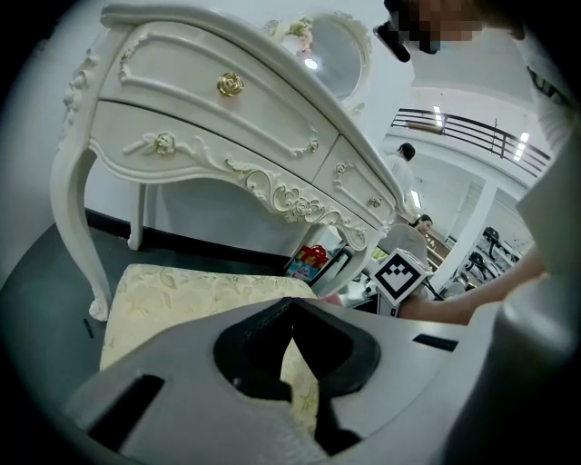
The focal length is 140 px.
For this image, determine the depth of the surface at (x=337, y=202). Answer in mm.
318

How far does the camera sit from the surface at (x=286, y=284)? Answer in mm.
258

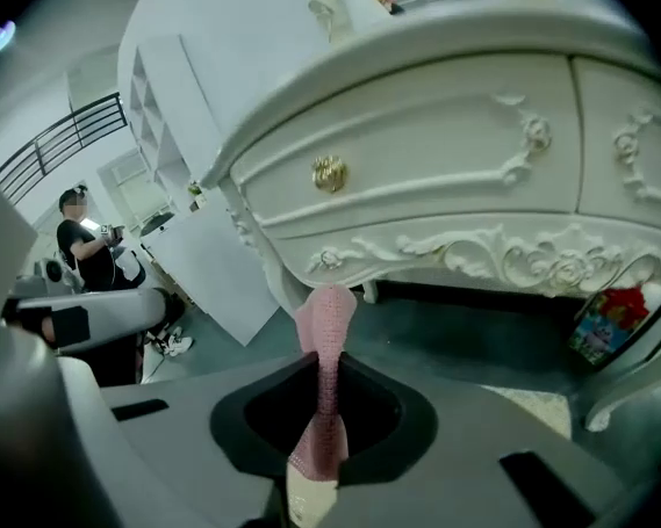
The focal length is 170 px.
For this image, determine the depth of the surface at (x=267, y=323). Answer in mm.
1062

How far does the camera sit from the surface at (x=350, y=228)? Answer in mm.
181

